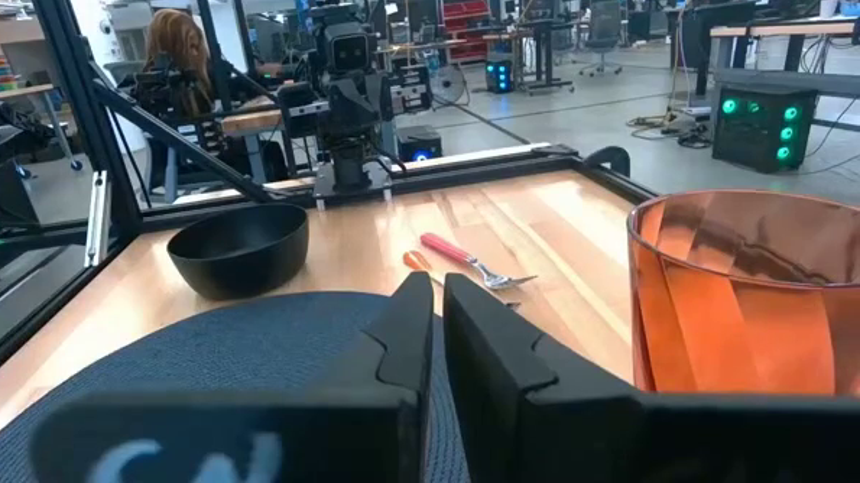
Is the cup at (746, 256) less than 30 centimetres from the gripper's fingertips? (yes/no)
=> yes
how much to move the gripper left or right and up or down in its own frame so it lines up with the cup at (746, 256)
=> 15.2 centimetres right / 3.5 centimetres down
